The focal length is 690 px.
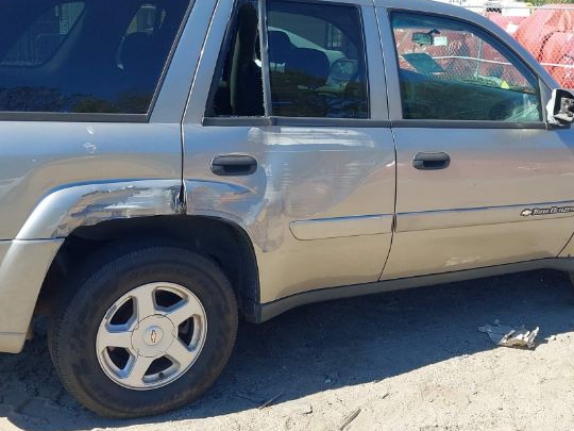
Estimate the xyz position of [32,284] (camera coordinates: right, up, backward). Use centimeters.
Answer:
(-104, -28, -282)

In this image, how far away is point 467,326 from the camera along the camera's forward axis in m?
4.31

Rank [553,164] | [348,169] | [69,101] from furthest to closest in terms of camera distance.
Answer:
1. [553,164]
2. [348,169]
3. [69,101]

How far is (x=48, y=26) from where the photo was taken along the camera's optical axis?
2883mm

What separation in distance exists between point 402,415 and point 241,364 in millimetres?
897

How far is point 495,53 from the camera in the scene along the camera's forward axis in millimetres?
3950

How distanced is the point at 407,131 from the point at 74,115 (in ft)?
5.38

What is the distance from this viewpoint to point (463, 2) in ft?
83.4

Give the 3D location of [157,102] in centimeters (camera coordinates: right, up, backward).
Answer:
(-56, 49, -297)

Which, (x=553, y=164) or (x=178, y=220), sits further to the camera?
(x=553, y=164)

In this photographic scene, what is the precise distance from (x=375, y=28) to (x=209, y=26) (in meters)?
0.91

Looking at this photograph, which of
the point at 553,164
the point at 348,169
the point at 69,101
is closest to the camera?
the point at 69,101

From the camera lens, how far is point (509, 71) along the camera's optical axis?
4.07 meters

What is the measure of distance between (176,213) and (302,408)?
1.14 metres

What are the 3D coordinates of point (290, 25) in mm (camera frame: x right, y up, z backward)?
(18, 928, -3328)

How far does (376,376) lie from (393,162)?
1.13m

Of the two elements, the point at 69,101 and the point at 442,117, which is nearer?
the point at 69,101

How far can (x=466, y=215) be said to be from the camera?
3.74 m

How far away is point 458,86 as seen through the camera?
3881mm

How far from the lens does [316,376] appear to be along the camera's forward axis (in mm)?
3660

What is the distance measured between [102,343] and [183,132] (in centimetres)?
97

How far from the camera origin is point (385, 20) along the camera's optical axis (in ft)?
11.7

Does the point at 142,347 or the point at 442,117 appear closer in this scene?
the point at 142,347
